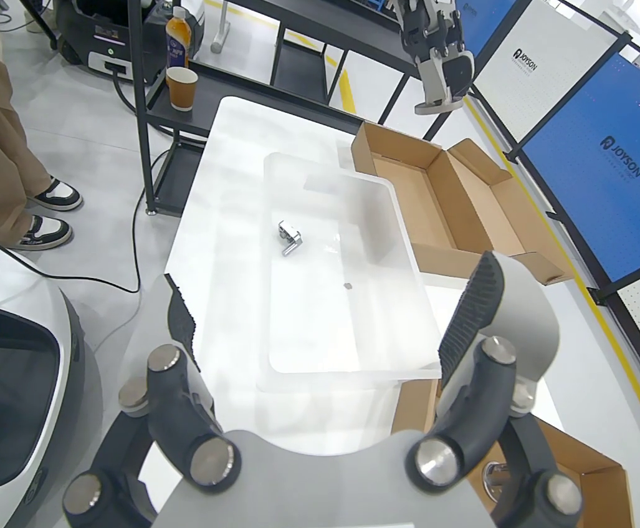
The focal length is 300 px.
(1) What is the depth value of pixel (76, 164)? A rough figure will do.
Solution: 121 cm
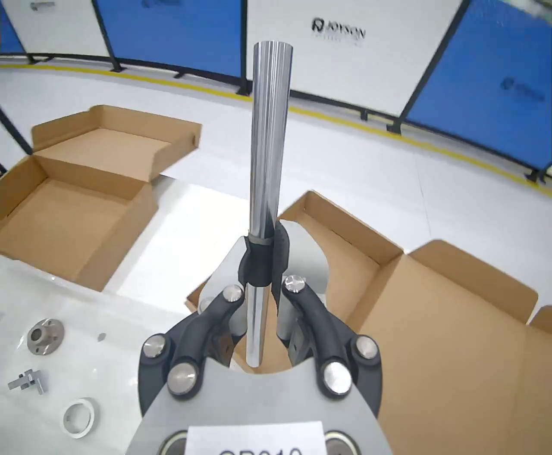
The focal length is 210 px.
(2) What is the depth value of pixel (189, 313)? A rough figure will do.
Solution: 33 cm
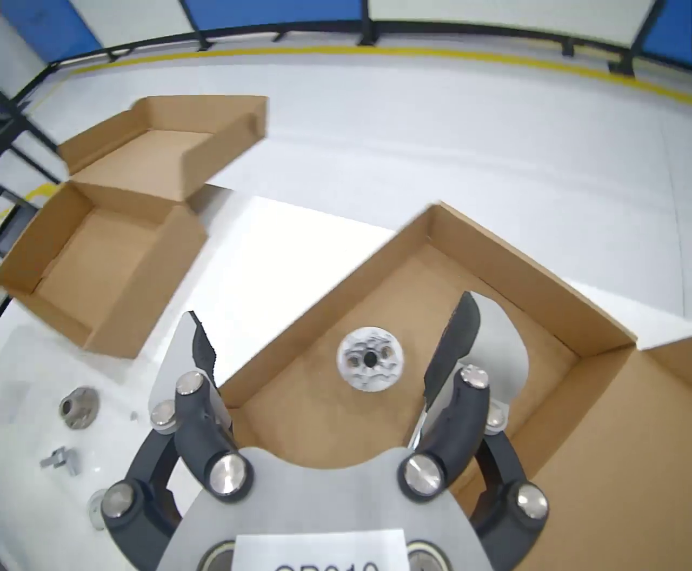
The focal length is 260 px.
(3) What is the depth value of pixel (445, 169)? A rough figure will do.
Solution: 98 cm
